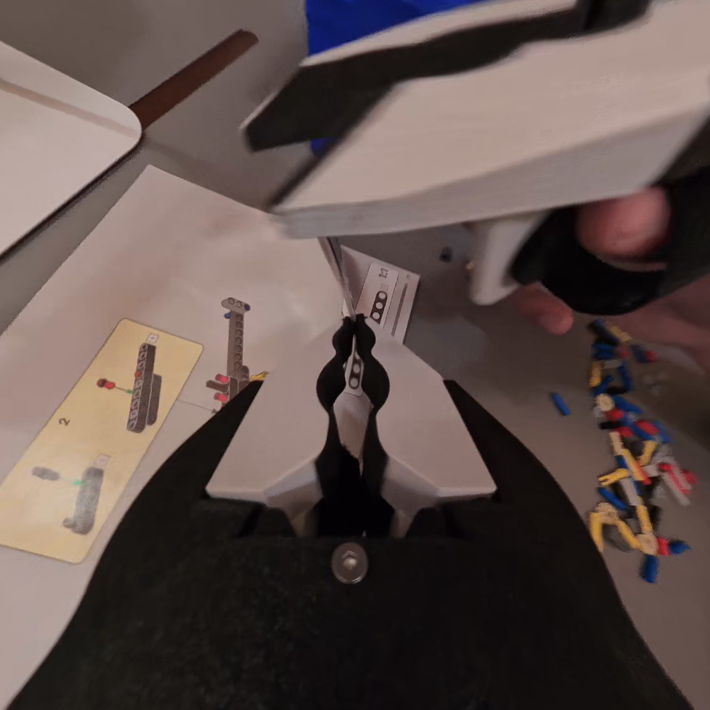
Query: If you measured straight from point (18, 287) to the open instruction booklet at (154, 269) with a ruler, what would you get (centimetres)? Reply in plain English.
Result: The open instruction booklet at (154, 269) lies at a distance from point (18, 287) of about 6.3 centimetres.
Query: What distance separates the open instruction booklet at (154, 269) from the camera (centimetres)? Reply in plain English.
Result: The range from the camera to the open instruction booklet at (154, 269) is 17.2 centimetres.
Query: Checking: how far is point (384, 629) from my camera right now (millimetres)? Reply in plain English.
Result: Point (384, 629) lies at roughly 43 millimetres from the camera.
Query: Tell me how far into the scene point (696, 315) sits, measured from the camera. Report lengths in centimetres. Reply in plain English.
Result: Measured from the camera, point (696, 315) is 11.0 centimetres away.
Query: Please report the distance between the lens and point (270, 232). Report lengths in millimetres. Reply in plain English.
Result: The range from the camera to point (270, 232) is 199 millimetres.
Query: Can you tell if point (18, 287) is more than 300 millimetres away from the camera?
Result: no
